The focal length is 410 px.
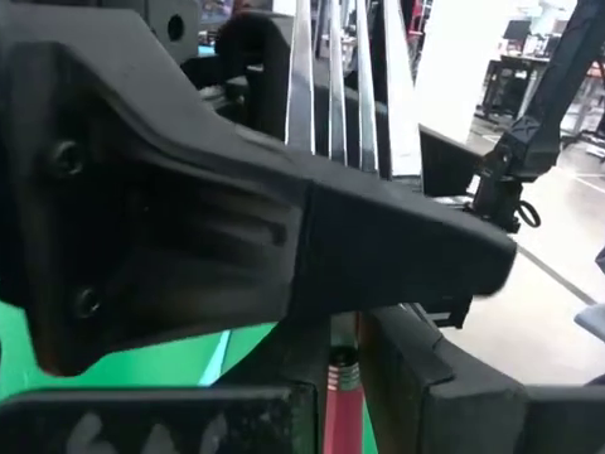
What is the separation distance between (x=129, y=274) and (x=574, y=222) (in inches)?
147.51

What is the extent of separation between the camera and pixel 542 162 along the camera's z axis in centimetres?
60.0

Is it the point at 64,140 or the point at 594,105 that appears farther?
the point at 594,105

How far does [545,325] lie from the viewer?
1922 millimetres

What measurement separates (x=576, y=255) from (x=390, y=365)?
3135 millimetres

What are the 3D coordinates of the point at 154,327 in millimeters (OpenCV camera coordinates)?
(-29, 20, 81)

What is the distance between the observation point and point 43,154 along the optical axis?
0.06 m

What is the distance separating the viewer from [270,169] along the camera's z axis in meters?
0.07

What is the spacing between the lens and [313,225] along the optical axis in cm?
6.9

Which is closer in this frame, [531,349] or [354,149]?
[354,149]

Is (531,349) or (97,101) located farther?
(531,349)

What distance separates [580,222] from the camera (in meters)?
3.16

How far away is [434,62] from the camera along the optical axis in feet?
12.30

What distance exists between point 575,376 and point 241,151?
2030 mm

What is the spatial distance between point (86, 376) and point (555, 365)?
6.193 feet

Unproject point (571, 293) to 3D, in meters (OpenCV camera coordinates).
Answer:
(1.492, 0.367, 2.231)

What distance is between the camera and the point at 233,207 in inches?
2.71
